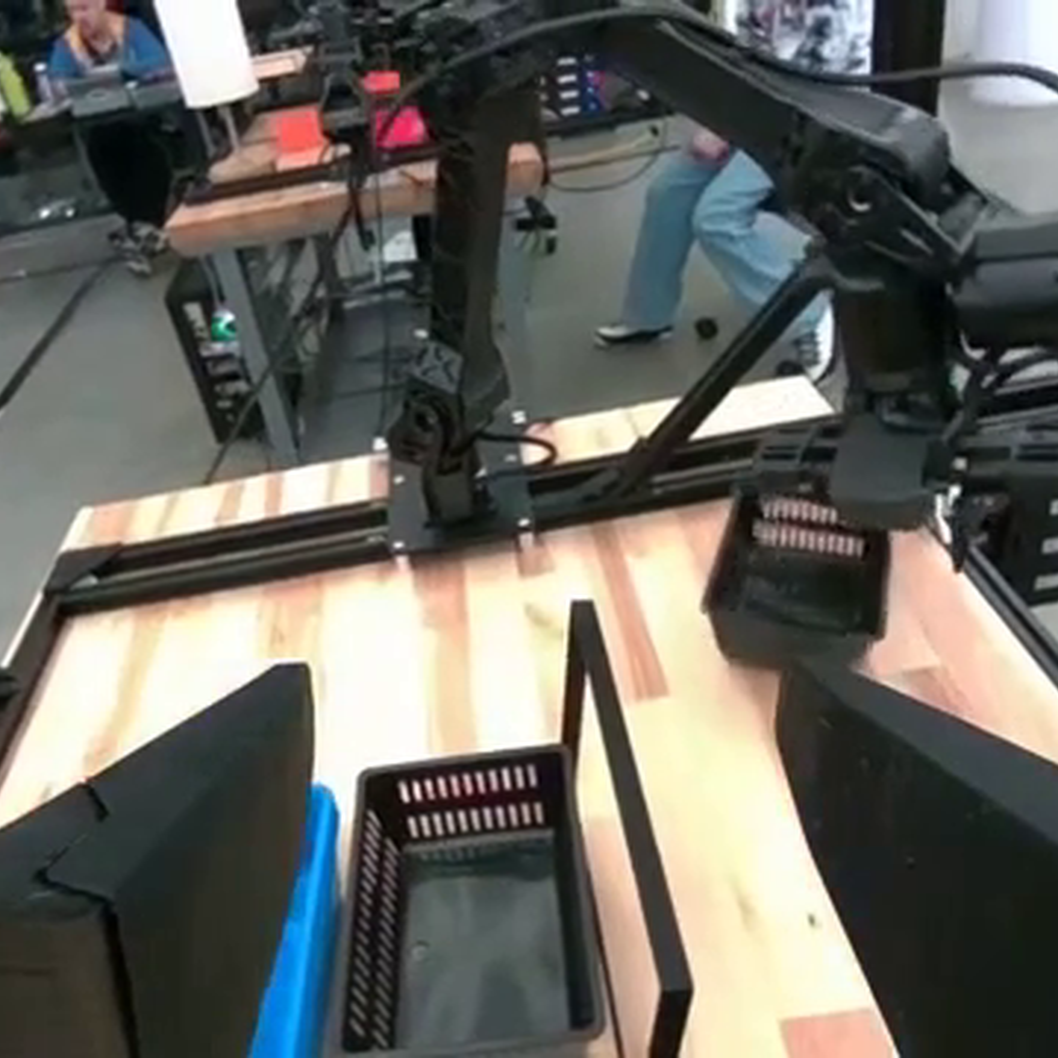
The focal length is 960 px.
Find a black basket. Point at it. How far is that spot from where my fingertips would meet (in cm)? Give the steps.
Where the fingertips would meet: pixel (544, 705), depth: about 11.0 cm
Black basket: pixel (803, 568), depth: about 70.1 cm
Ahead = object depth - fingertip depth = 70.1 - 11.0 = 59.1 cm
Right of the fingertips: about 24.6 cm
Down from the fingertips: about 0.3 cm
Straight-line distance = sqrt(ahead^2 + right^2 + down^2) = sqrt(59.1^2 + 24.6^2 + 0.3^2) = 64.0 cm
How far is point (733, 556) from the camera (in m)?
0.694
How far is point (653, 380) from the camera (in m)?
2.702
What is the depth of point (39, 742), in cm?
71.9
